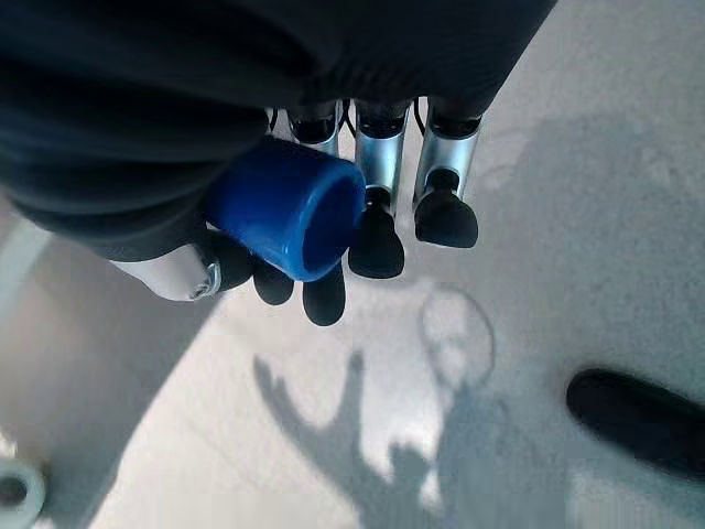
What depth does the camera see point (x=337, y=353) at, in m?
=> Approximately 0.405m
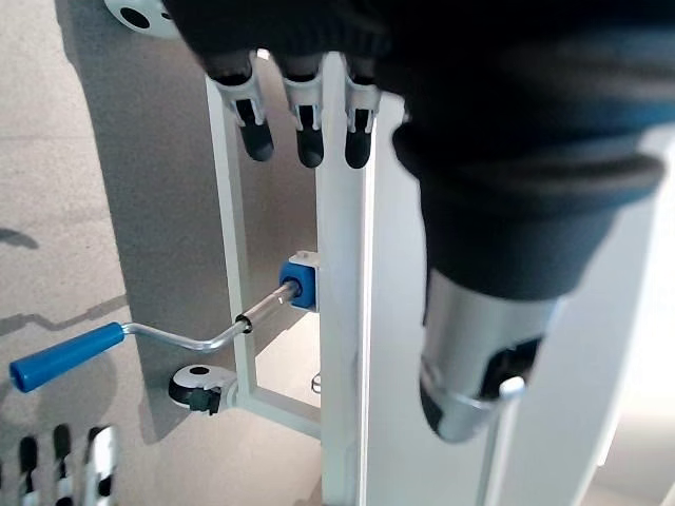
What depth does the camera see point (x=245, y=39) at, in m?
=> Approximately 0.070m
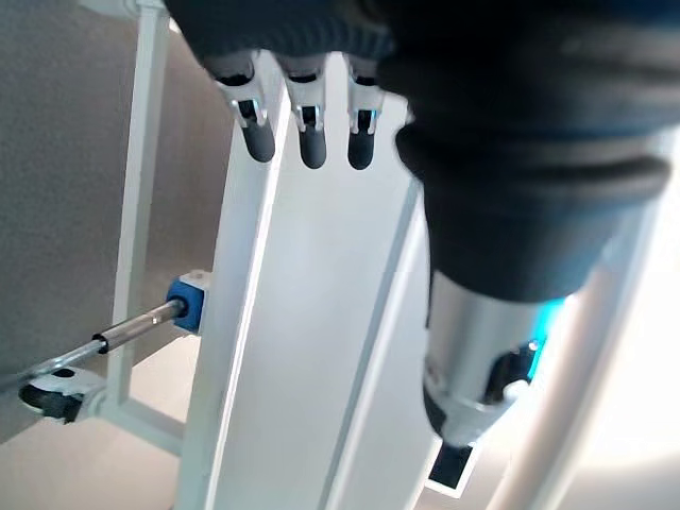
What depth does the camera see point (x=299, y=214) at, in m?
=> Approximately 0.255m
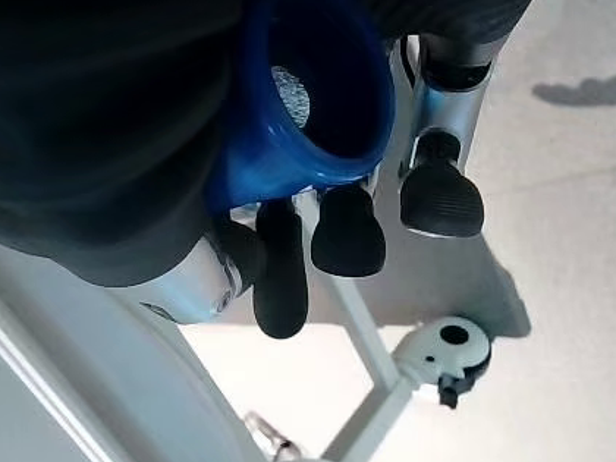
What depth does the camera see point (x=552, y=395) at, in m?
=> Approximately 0.654m
